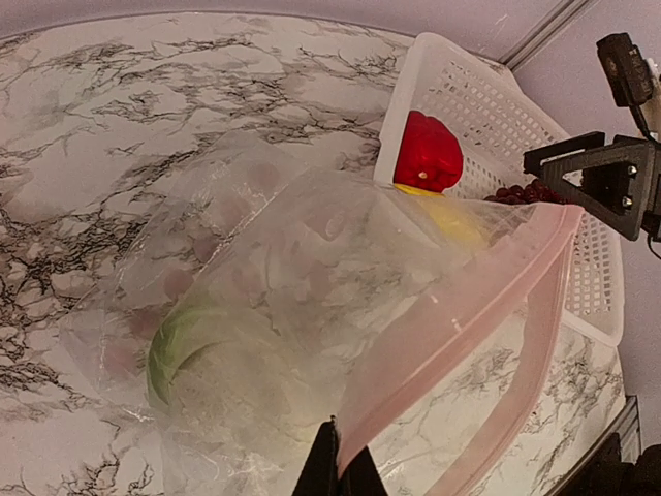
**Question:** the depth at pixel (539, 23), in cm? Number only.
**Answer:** 50.4

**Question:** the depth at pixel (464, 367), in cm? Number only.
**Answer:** 33.2

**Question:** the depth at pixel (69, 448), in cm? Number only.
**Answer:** 18.3

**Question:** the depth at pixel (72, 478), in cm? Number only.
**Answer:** 17.5

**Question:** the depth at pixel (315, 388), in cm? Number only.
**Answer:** 26.6

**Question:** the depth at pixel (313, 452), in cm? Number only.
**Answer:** 7.5

